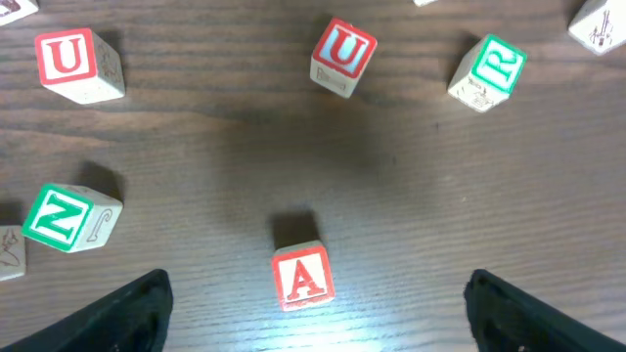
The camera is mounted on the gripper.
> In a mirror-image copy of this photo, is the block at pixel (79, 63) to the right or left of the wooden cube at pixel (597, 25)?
right
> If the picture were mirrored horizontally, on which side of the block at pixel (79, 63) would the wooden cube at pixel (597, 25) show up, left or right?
left
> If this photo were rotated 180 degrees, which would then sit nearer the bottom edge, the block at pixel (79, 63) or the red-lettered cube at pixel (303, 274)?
the block
